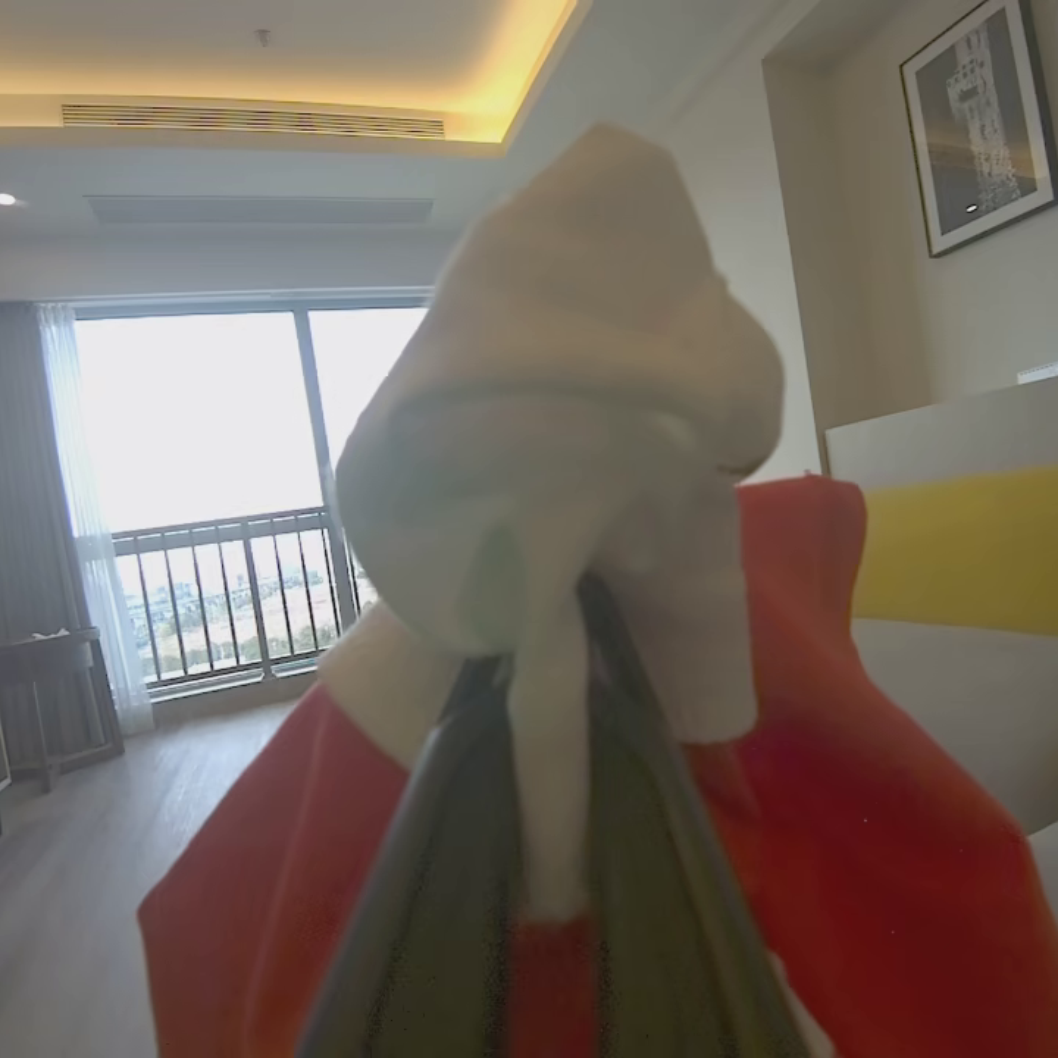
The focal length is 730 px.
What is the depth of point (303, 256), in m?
3.299
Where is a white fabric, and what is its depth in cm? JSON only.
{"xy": [1055, 714], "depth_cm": 93.9}
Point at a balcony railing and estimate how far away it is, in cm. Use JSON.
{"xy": [240, 607], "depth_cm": 343.6}
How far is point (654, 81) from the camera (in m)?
2.671
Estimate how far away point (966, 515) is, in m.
1.542
